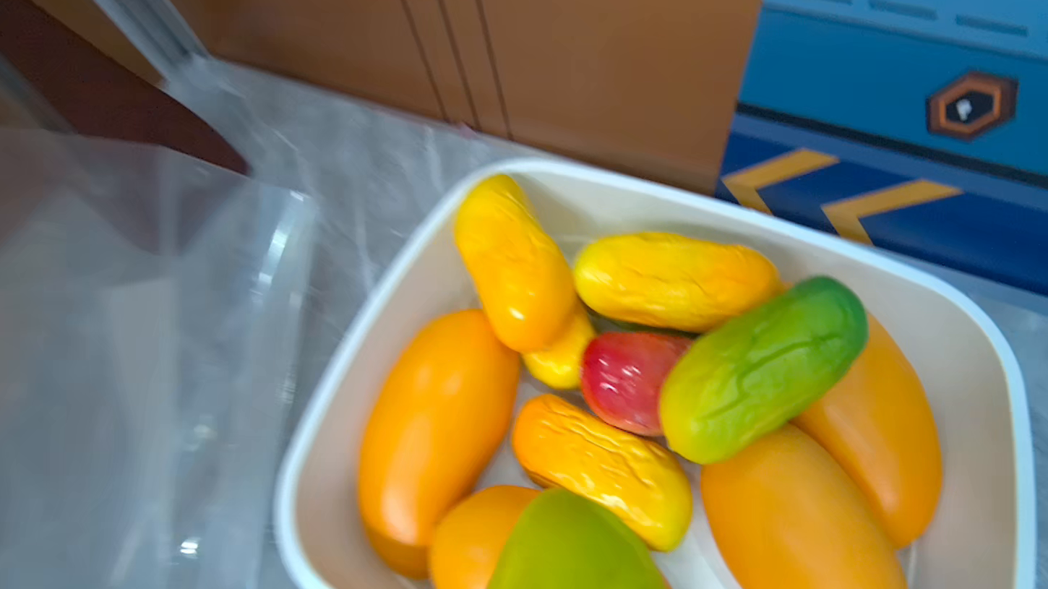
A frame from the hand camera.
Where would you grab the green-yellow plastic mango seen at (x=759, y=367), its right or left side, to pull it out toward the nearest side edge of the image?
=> right
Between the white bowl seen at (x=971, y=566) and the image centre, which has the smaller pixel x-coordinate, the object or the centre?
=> the centre
